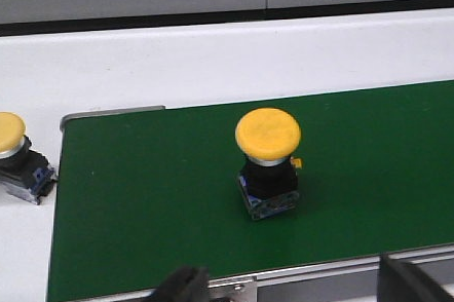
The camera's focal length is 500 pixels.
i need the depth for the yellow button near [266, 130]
28.7 cm

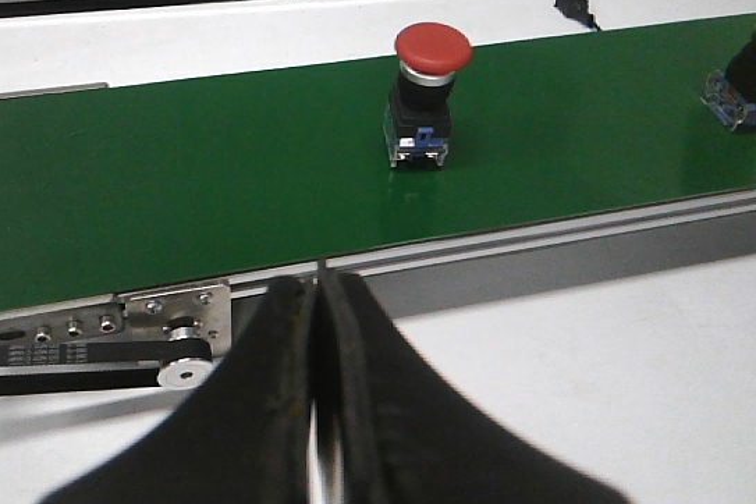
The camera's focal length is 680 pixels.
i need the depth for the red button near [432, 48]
32.6 cm

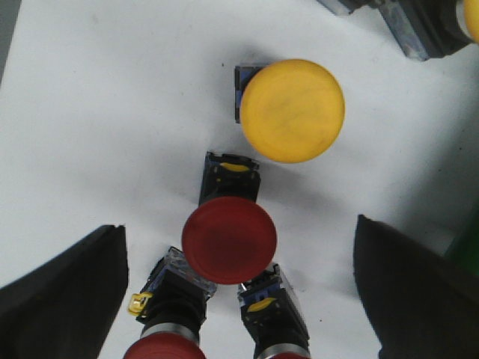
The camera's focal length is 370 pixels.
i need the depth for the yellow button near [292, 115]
13.1 cm

